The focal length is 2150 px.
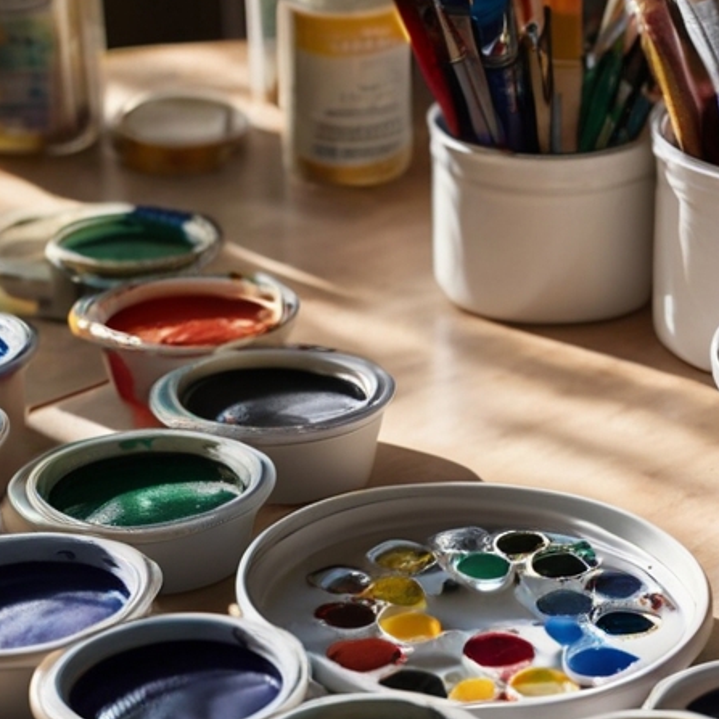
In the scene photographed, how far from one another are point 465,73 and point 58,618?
405mm

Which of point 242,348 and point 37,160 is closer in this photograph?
point 242,348

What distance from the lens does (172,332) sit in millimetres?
1113

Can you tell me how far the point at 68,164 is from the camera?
141 centimetres

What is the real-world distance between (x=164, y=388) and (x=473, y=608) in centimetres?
21

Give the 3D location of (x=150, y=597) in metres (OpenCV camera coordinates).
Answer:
(-0.08, 0.09, 0.86)

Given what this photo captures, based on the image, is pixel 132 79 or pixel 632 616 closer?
pixel 632 616

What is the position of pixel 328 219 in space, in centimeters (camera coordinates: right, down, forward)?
(-2, -9, 132)

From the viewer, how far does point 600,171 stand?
114 centimetres

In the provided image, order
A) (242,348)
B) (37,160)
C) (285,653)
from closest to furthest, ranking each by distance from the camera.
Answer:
1. (285,653)
2. (242,348)
3. (37,160)

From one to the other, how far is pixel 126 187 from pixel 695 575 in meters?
0.60

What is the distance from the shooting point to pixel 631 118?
1168 millimetres

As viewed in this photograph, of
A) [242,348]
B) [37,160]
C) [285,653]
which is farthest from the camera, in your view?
[37,160]

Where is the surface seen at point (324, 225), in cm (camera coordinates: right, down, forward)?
(-2, -8, 131)

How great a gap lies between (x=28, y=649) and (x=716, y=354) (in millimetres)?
354

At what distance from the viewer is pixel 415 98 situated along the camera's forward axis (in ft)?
5.03

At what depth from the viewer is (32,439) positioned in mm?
1067

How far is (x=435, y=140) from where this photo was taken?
1170 mm

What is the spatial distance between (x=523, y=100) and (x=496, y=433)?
0.19 metres

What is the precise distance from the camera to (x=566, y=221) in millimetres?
1151

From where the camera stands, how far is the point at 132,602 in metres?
0.85

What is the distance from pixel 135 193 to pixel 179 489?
1.42 ft
